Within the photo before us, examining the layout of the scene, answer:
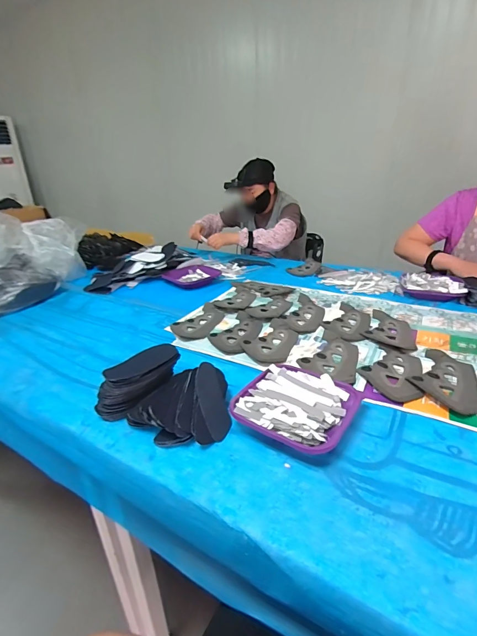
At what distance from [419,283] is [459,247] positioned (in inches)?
16.20

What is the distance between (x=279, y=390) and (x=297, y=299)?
21.69 inches

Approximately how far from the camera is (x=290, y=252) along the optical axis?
5.961 ft

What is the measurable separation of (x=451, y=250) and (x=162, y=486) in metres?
1.393

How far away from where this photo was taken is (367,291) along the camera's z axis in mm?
1152

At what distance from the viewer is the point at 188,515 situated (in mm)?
448

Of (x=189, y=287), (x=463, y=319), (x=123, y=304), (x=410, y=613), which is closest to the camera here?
(x=410, y=613)

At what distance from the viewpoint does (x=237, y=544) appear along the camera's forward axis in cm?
41.6

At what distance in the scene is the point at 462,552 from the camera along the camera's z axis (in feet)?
1.252

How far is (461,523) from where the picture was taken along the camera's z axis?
0.412m

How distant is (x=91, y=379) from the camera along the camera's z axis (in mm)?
715

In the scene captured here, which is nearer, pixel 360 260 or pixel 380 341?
pixel 380 341

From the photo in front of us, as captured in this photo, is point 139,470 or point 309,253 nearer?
point 139,470

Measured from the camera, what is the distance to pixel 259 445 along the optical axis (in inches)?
21.06

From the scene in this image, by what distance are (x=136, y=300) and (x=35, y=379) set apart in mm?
494

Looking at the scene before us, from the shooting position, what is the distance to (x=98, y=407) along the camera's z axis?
591 millimetres

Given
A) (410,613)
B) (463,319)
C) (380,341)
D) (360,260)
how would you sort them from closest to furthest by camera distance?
(410,613) < (380,341) < (463,319) < (360,260)

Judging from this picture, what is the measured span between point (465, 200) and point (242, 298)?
964 mm

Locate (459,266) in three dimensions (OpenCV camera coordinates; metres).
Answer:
(0.818, -0.189, 1.259)

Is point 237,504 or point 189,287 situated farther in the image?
point 189,287

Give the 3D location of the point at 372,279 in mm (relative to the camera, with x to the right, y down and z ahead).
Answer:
(479, -137, 1216)

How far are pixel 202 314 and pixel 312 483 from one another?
62.0 cm

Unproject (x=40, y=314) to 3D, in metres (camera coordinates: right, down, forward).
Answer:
(-0.602, -0.009, 1.030)
